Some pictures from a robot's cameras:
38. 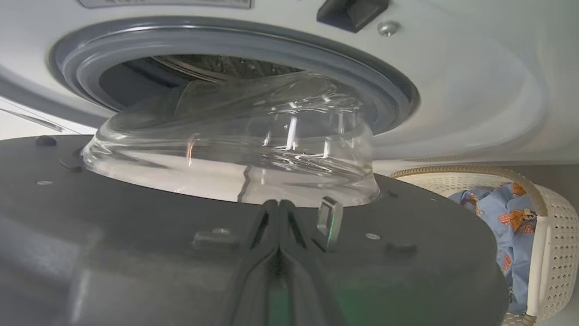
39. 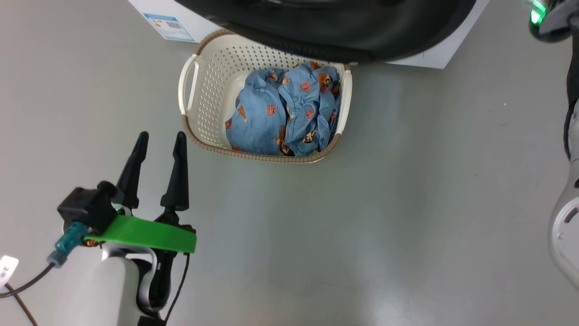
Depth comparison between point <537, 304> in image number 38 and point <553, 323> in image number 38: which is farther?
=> point <553, 323> in image number 38
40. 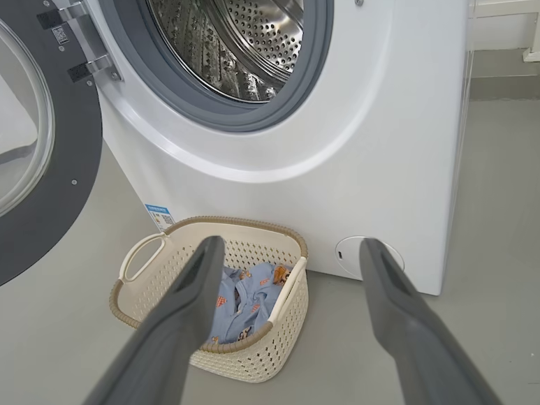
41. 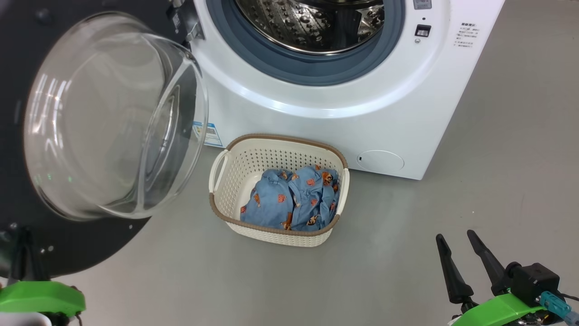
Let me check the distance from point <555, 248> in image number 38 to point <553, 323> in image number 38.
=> 17.5 centimeters
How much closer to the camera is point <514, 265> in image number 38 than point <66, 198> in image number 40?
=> 10.3 centimeters
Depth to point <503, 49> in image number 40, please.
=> 100.2 centimeters
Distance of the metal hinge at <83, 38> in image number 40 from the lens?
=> 48.2 centimeters
